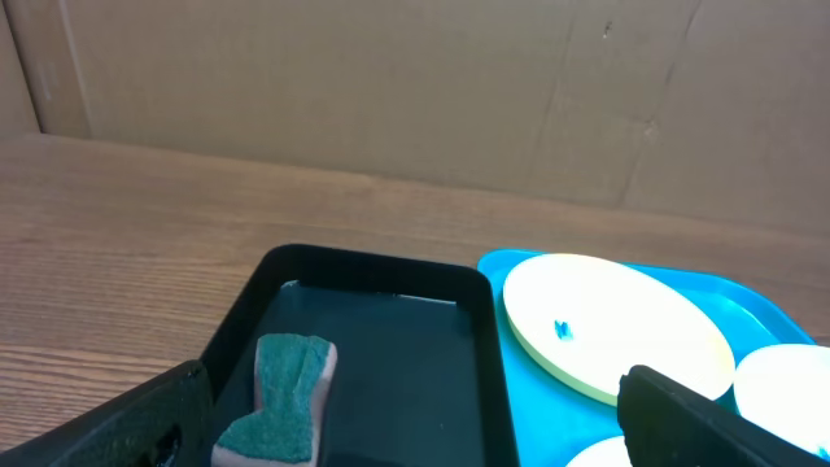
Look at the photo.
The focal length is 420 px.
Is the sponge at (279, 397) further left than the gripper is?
Yes
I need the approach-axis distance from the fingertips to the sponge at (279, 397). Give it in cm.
10.9 centimetres forward.
